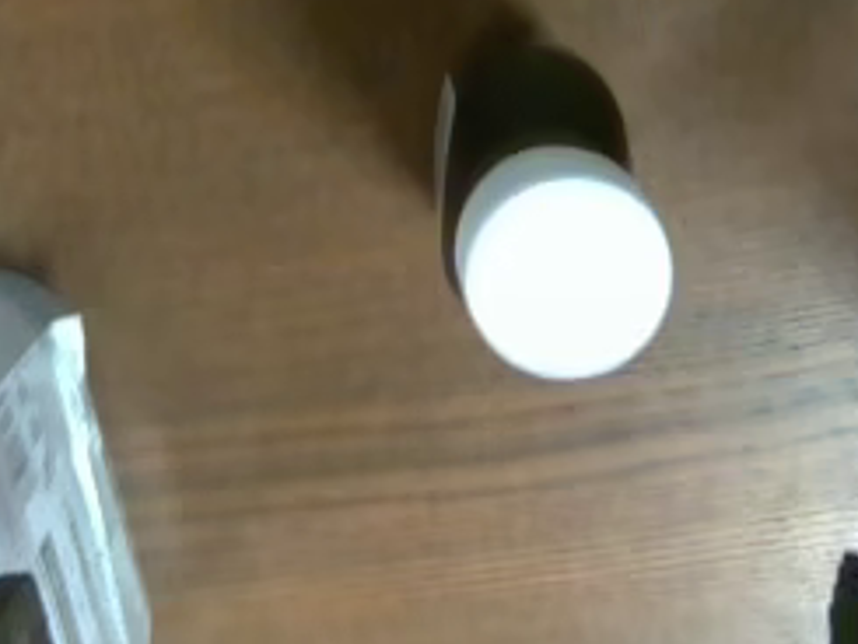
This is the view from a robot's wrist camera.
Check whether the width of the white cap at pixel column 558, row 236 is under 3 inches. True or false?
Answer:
true
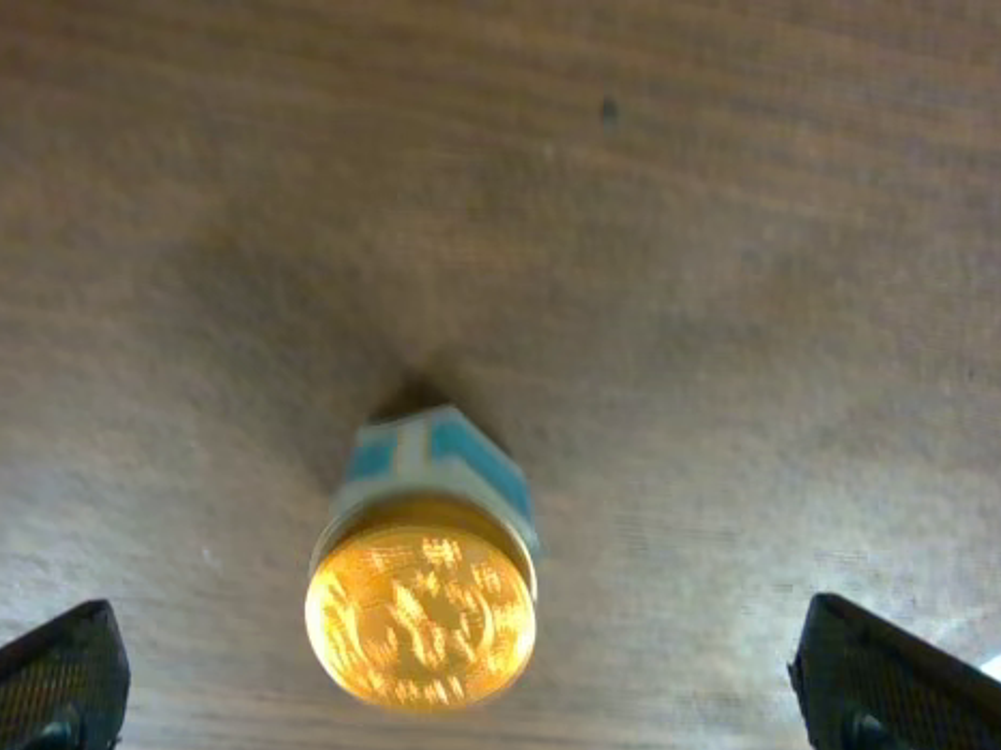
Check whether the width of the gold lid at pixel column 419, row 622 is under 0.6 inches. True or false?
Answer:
false
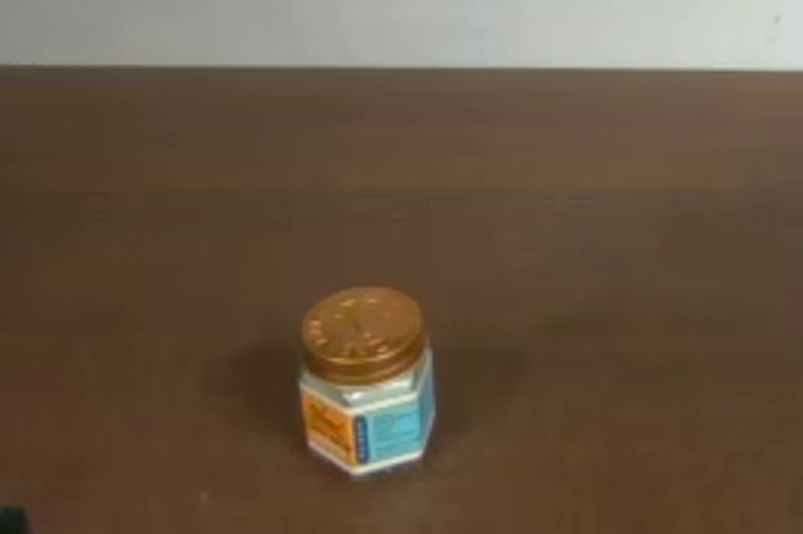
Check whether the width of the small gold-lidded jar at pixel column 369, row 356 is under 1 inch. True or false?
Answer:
false
